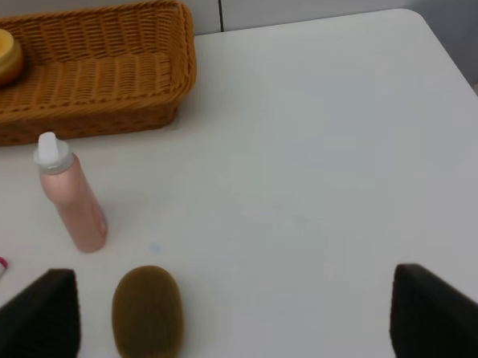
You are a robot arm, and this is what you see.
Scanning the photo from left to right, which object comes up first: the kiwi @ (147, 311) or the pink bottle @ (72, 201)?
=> the pink bottle
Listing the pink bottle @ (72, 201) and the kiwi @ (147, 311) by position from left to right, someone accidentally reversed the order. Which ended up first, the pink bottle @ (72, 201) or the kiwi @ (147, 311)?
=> the kiwi
